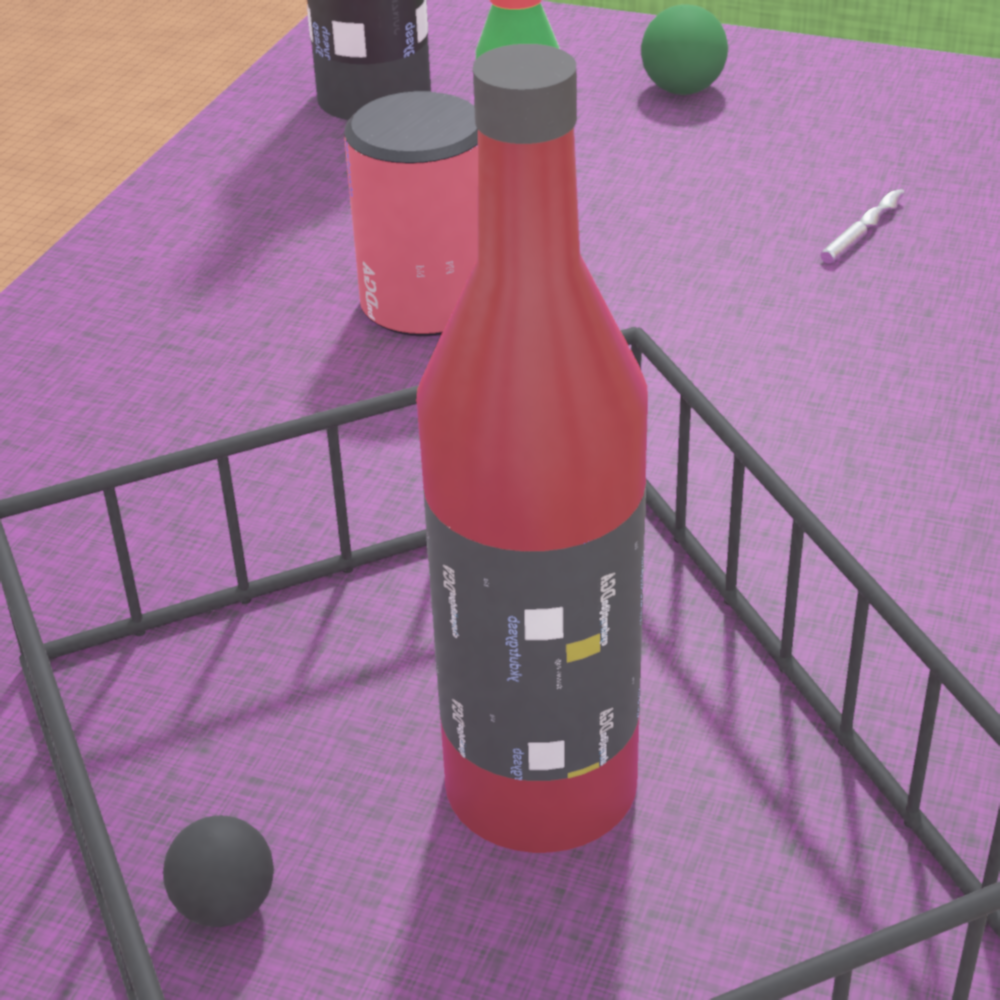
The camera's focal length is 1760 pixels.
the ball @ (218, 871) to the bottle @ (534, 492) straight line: 18.3 cm
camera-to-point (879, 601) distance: 64.0 cm
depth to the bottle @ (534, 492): 55.6 cm
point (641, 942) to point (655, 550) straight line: 21.7 cm
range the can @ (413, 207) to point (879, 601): 35.9 cm
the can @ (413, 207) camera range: 88.9 cm
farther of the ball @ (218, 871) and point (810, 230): Point (810, 230)
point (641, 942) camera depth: 63.2 cm
